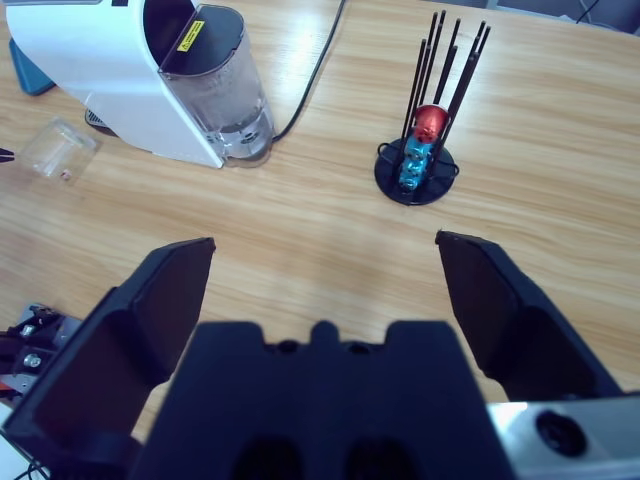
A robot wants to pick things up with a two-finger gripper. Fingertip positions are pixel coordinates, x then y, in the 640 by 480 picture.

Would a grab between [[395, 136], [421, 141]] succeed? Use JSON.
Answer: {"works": false, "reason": "finger_hits_object"}

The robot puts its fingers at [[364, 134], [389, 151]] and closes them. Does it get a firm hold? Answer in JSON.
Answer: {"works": false, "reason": "finger_hits_object"}

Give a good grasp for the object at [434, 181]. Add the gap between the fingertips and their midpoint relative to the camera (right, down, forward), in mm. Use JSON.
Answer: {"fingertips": [[401, 61], [492, 74]], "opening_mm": 82, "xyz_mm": [108, -170, 270]}

